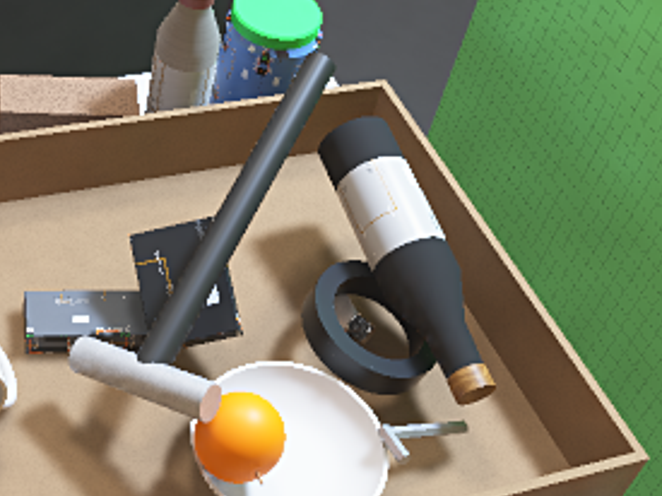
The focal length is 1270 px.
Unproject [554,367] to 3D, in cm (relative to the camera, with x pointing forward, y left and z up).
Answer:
(97.8, -16.1, -8.7)

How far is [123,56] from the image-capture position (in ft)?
4.538

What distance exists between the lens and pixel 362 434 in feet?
3.064

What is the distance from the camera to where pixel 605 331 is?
1261mm

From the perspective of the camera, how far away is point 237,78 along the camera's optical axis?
1.111 m

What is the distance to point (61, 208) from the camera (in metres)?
1.042

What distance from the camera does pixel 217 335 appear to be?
36.36 inches

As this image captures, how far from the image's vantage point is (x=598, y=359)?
1.279 meters

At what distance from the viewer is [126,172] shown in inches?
42.09

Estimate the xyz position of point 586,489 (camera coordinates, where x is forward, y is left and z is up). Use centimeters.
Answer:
(91.1, -16.9, -16.3)

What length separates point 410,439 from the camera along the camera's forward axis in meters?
0.967
